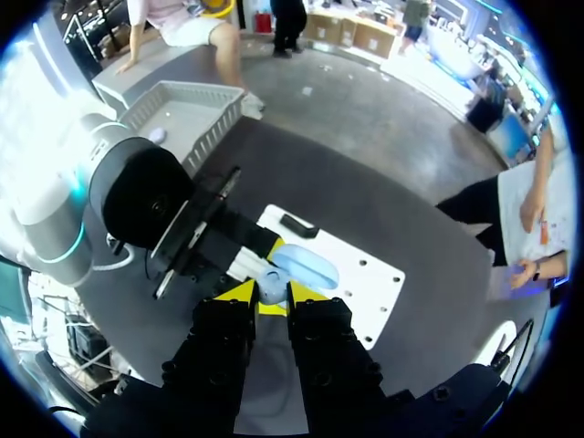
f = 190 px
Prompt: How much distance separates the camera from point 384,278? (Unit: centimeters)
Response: 29.4 centimeters

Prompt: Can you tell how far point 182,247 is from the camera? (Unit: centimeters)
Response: 13.5 centimeters

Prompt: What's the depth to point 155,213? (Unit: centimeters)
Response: 11.5 centimeters

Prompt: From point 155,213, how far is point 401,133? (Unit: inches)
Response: 70.9 inches

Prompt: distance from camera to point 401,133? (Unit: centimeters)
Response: 133.0 centimeters

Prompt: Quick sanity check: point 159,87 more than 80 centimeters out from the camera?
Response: no

